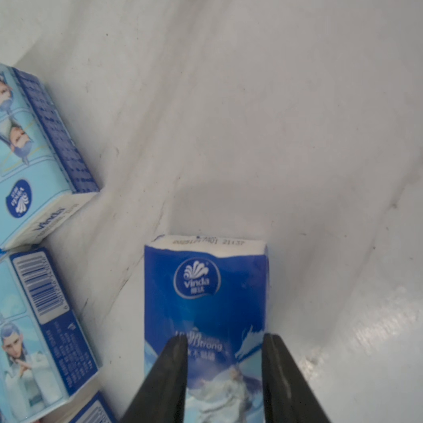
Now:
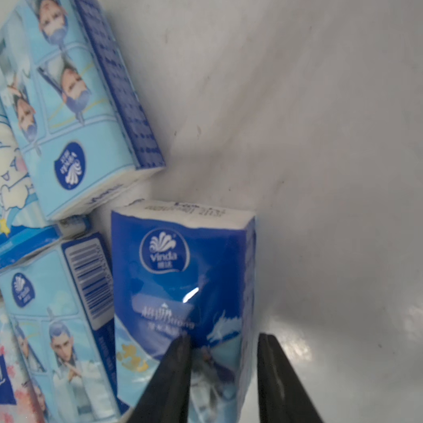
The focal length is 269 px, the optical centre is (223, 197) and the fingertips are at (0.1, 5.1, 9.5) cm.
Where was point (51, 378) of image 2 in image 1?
[4, 380]
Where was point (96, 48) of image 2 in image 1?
[36, 110]
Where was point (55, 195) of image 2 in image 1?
[7, 223]
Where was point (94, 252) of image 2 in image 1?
[40, 262]
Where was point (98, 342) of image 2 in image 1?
[45, 334]
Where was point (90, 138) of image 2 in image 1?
[34, 174]
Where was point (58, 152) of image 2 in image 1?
[9, 189]
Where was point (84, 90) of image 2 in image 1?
[28, 140]
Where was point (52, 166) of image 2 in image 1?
[4, 201]
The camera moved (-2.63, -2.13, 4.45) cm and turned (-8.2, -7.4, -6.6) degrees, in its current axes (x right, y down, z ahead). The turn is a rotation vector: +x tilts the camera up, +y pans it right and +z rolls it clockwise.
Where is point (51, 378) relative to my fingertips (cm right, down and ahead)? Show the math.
Same point in image 1: (4, 380)
Lens distortion: small
Without the rotation = (4, 380) rotated by (8.2, 7.4, 6.6) degrees = (55, 296)
Shift in y = 296 - 378 = -82 px
Pixels from centre = 296 - 197 = 99 px
Depth = (focal length × move down - pixels from centre × move ahead) / shift = (269 × (-2.13) - 99 × 4.45) / (-82) = (-572.97 - 440.55) / (-82) = -1013.52 / (-82) = 12.4 cm
Right of the camera ≈ -8.0 cm
Down from the camera ≈ 7.9 cm
From the fingertips = (right, down, depth) - fingertips = (-8.0, 7.9, 12.4) - (0.1, 5.1, 9.5) = (-8.1, 2.8, 2.9) cm
If I closed now, would that point be between the fingertips? no
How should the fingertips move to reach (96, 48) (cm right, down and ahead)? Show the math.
Same point in image 1: (36, 110)
Lens distortion: small
Without the rotation = (36, 110) rotated by (8.2, 7.4, 6.6) degrees = (87, 55)
Shift in x = 87 - 96 = -9 px, too small to triangulate
Estimated depth ≈ 10.1 cm
Right of the camera ≈ -4.8 cm
Down from the camera ≈ -5.2 cm
From the fingertips = (right, down, depth) - fingertips = (-4.8, -5.2, 10.1) - (0.1, 5.1, 9.5) = (-4.9, -10.3, 0.6) cm
If I closed now, would that point be between the fingertips? no
